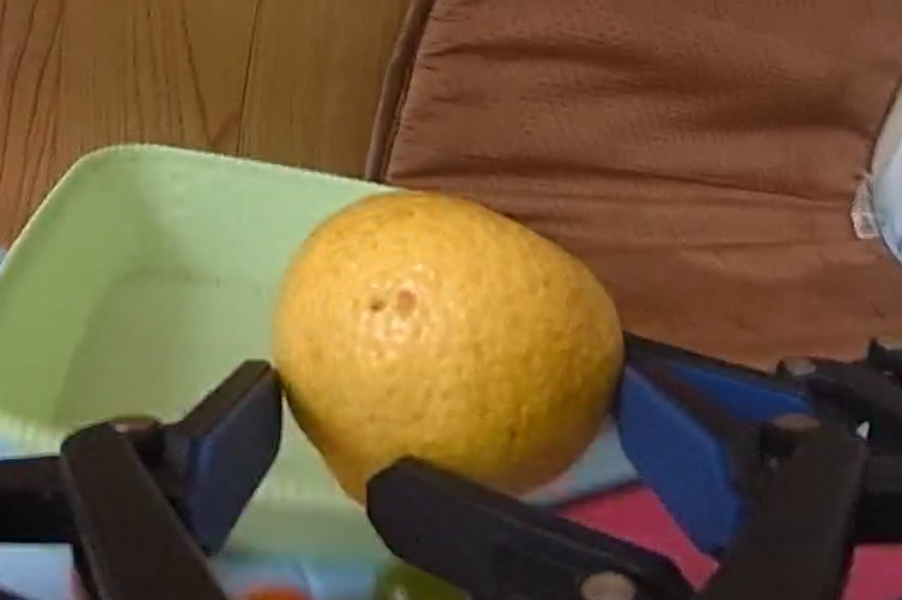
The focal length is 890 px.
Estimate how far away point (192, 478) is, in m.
0.100
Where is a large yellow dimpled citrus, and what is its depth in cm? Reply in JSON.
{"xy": [444, 334], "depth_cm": 13.5}
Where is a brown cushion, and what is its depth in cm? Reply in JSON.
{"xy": [657, 48], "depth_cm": 46.9}
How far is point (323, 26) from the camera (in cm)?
41.6
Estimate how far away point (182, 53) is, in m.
0.395
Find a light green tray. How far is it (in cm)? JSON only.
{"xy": [139, 280], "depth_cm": 34.8}
